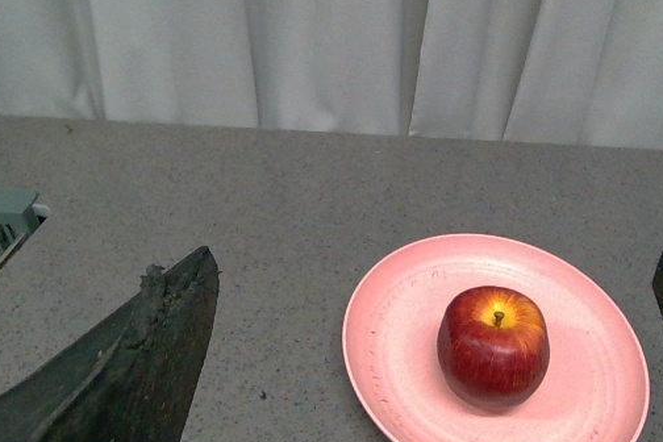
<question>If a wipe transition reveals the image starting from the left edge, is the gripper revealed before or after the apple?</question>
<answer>before</answer>
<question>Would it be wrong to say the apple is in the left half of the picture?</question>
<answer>yes</answer>
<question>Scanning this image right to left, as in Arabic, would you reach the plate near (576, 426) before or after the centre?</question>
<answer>before</answer>
